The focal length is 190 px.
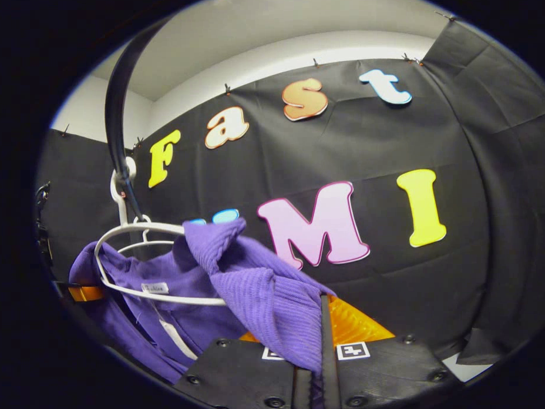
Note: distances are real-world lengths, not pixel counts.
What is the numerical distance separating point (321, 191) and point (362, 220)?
175 millimetres

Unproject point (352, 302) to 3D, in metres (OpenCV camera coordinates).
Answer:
(0.258, 0.388, 0.520)

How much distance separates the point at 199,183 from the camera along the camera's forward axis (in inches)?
31.42

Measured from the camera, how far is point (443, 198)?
1.428 ft

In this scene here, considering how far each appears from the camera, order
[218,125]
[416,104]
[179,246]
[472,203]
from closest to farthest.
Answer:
[179,246], [472,203], [416,104], [218,125]

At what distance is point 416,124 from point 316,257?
2.278 ft

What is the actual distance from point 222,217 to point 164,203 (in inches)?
15.23

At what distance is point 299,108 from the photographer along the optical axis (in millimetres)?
689

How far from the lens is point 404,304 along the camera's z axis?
44.3cm

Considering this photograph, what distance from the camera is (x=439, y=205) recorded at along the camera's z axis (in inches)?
17.29

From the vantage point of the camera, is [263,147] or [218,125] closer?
[263,147]

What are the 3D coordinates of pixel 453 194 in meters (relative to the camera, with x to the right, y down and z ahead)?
(0.616, -0.044, 0.418)

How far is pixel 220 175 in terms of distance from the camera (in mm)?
770

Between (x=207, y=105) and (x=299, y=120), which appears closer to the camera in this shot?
(x=299, y=120)

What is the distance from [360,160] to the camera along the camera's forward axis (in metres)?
0.569

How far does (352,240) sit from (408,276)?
10.00 inches

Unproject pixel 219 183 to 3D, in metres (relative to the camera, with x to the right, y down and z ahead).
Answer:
(-0.225, -0.101, 0.767)

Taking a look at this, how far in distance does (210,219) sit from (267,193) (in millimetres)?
284

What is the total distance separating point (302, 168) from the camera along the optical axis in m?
0.645

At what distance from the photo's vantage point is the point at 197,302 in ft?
0.477

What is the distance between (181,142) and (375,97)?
3.185ft

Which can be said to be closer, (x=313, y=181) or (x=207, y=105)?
(x=313, y=181)

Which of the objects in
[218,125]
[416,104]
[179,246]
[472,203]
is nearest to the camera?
[179,246]
